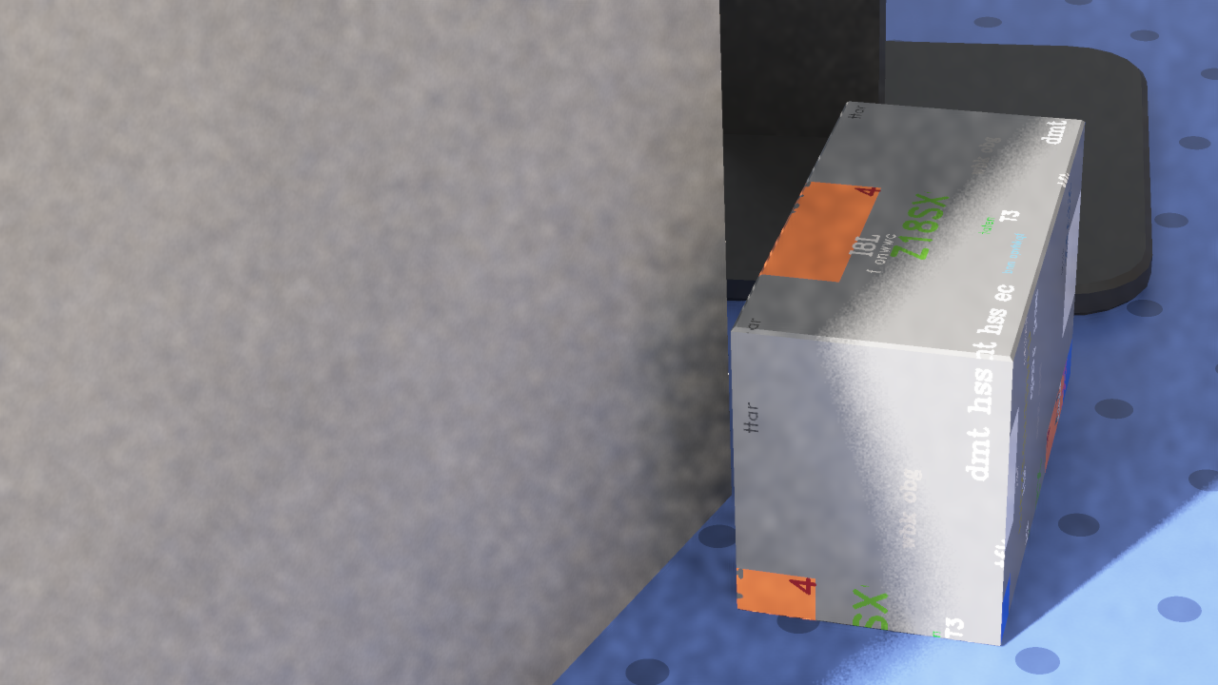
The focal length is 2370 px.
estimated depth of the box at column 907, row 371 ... 50.2 cm
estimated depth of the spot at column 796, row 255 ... 53.6 cm
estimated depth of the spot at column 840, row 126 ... 59.4 cm
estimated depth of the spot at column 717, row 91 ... 53.2 cm
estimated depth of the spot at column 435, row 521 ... 46.7 cm
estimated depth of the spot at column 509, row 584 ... 50.0 cm
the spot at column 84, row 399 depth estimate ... 36.7 cm
